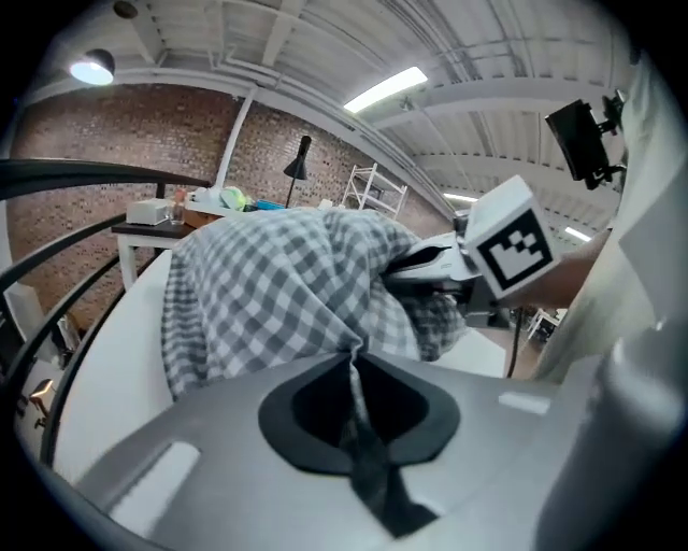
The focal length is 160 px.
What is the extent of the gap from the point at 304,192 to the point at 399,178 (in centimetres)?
237.9

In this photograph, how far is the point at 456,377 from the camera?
6.2 cm

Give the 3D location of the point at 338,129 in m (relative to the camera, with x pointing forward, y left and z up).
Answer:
(2.394, 0.181, 2.594)

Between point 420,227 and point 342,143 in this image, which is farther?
point 420,227

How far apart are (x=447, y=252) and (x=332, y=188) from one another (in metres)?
3.172

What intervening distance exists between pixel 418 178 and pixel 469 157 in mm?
1390

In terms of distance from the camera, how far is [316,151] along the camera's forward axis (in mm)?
2429

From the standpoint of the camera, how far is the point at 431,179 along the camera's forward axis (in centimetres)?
402.9

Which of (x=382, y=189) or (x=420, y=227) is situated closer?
(x=382, y=189)

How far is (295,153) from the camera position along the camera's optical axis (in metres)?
2.277

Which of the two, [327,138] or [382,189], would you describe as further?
[382,189]

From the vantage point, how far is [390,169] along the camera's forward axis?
3315 millimetres

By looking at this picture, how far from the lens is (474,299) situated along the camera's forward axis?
13.5 centimetres

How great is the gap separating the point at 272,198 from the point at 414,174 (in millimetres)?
3326

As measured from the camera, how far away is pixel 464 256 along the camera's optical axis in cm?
14.3

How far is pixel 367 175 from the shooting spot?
109.33 inches

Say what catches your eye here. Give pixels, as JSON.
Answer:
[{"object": "pillowcase", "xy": [280, 285]}]

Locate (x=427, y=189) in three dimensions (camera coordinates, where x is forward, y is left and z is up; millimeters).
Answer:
(4136, -2286, 2382)
